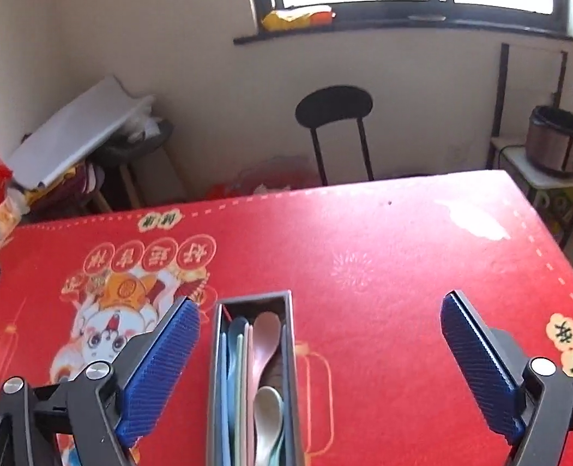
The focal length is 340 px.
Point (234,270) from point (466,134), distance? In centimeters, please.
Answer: 123.6 centimeters or so.
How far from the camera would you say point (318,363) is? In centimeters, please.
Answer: About 38.0 centimeters.
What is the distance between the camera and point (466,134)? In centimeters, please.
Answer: It's about 126.8 centimeters away.
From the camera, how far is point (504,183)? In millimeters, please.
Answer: Roughly 550 millimeters.
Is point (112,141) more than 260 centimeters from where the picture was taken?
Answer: no
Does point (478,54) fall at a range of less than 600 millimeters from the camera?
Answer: no
